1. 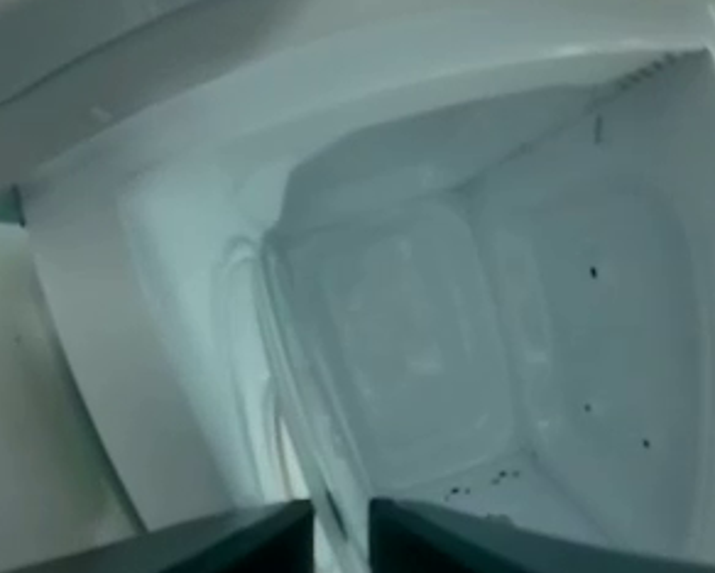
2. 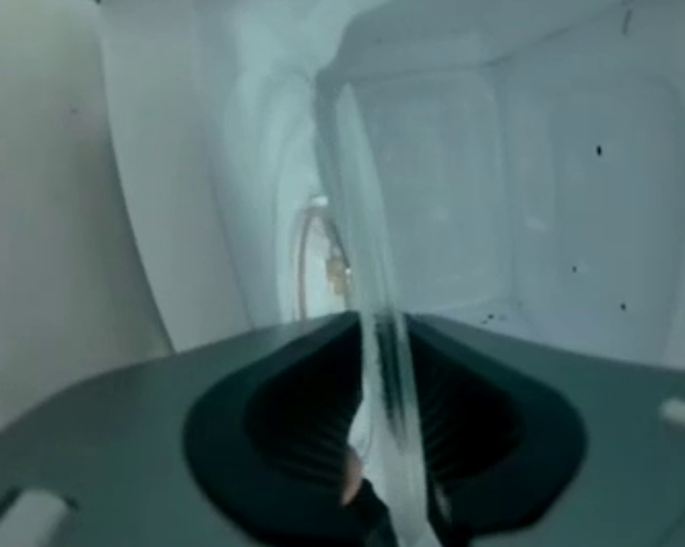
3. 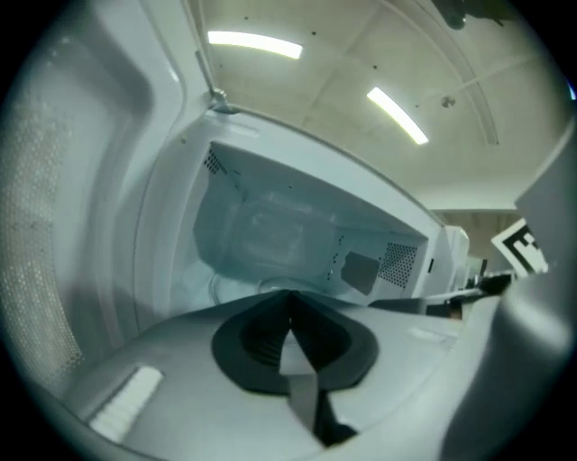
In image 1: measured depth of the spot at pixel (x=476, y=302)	35.4 cm
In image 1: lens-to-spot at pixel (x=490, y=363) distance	35.5 cm
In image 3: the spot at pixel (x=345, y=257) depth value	32.2 cm
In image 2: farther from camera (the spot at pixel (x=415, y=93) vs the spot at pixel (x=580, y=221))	the spot at pixel (x=415, y=93)
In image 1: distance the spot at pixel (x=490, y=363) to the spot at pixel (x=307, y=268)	20.5 cm
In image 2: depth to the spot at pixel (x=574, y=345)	25.1 cm
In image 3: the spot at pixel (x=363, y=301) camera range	22.6 cm
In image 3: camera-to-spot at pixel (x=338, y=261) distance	34.5 cm
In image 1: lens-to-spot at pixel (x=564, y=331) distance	26.8 cm
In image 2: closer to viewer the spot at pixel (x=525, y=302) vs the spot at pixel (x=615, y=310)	the spot at pixel (x=615, y=310)
